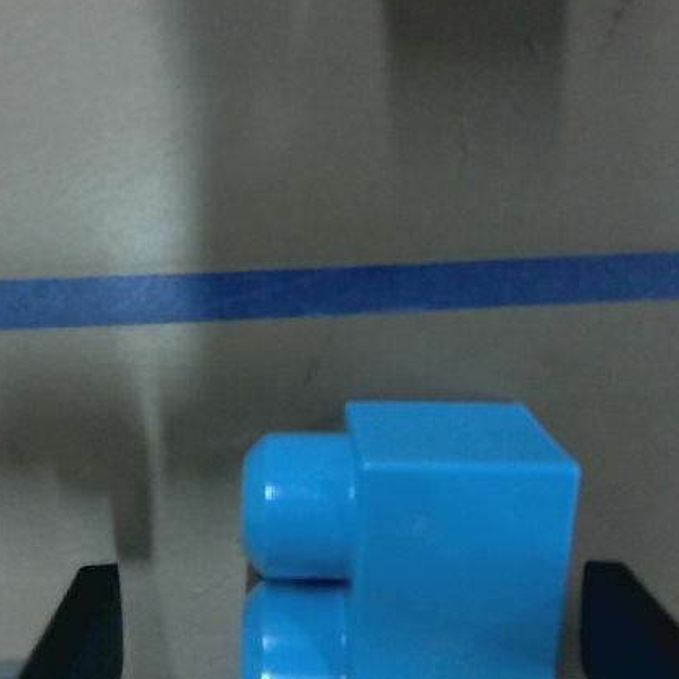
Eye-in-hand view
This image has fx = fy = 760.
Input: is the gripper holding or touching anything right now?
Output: A blue block sits between the two fingertips, but it's not clear from this view whether they are touching it.
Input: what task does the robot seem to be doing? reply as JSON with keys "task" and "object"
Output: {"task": "picking up or placing", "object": "toy block"}
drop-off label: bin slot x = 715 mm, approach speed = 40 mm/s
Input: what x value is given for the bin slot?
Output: The bin slot x value is 715 mm.
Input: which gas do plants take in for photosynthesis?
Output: Plants take in carbon dioxide for photosynthesis.
Input: Compute the x-y correction (end-effector frame, no approach) needed to point the gripper at the block near <422, 560>. (Unit: cm) Roughly is fine. Don't use digits.
Output: One centimetre to the right, two centimetres up
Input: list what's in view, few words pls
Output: Toy block, strip of tape, gripper fingertips, grey surface
